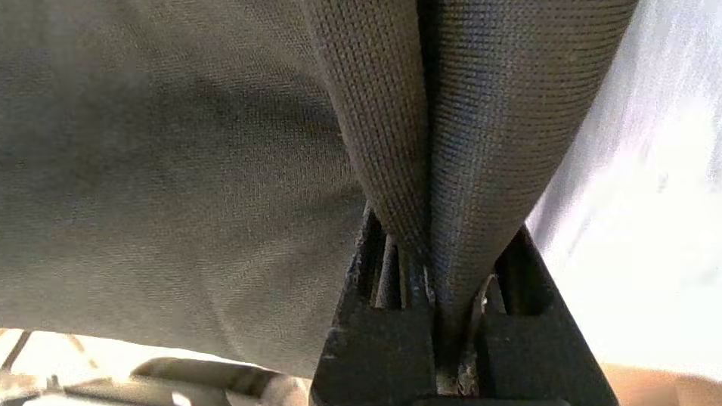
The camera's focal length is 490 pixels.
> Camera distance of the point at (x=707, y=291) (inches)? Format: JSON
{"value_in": 7.8}
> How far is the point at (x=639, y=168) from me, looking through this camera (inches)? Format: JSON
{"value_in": 6.6}
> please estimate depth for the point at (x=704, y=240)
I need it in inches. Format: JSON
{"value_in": 7.1}
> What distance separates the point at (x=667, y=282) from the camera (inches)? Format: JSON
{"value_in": 7.7}
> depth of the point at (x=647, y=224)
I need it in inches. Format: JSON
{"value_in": 7.2}
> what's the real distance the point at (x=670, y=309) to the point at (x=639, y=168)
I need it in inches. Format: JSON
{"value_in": 3.1}
